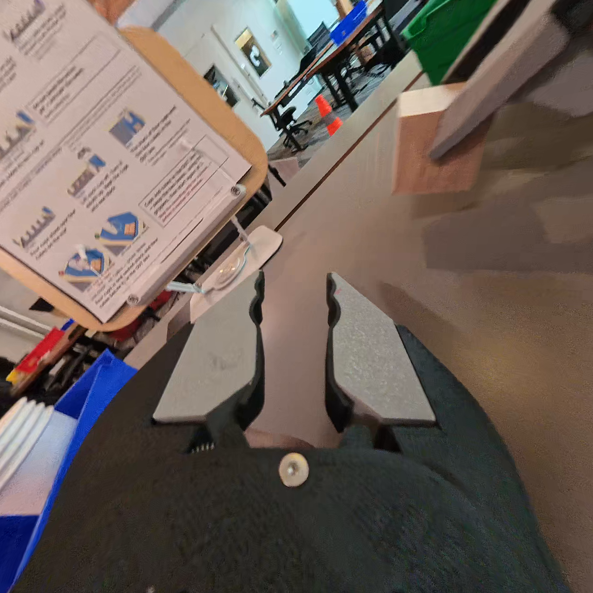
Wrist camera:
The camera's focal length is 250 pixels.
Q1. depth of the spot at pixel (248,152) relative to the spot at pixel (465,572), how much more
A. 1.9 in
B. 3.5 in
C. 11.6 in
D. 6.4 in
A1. C

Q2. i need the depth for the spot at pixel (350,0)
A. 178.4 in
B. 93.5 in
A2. A

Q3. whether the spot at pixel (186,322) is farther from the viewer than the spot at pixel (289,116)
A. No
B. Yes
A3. A

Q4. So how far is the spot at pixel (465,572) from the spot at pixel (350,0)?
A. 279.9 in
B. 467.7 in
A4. A

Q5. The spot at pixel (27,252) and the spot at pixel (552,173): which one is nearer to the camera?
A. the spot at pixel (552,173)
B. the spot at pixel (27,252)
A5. A

